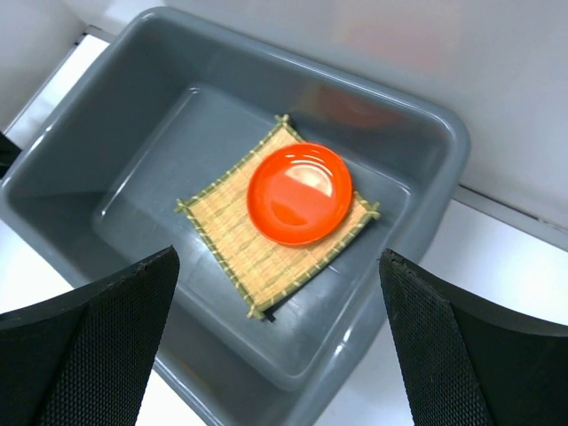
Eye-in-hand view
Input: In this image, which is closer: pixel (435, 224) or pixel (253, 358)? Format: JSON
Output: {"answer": "pixel (435, 224)"}
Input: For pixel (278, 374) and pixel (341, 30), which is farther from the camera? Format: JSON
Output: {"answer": "pixel (278, 374)"}
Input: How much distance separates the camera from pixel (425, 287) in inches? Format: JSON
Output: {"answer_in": 4}
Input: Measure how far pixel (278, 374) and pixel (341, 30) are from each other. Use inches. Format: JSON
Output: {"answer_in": 16}
